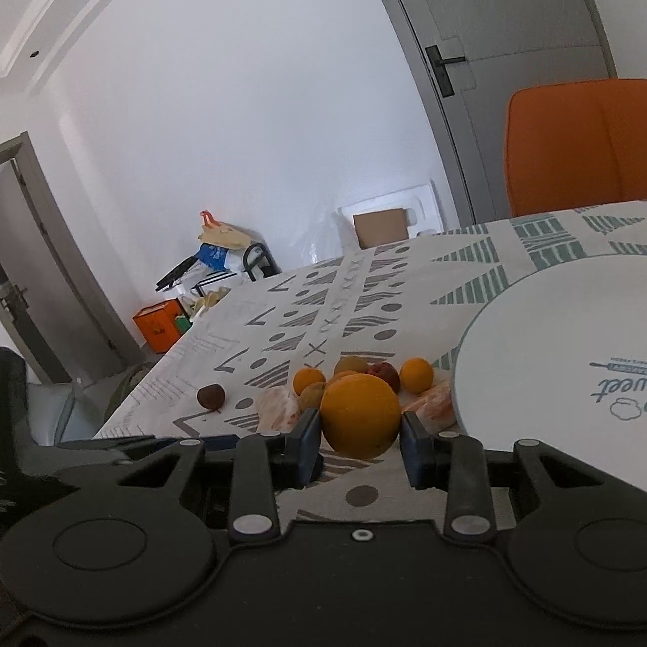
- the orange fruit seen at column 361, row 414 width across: 2.8 cm.
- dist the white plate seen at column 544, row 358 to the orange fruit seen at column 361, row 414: 14.1 cm.
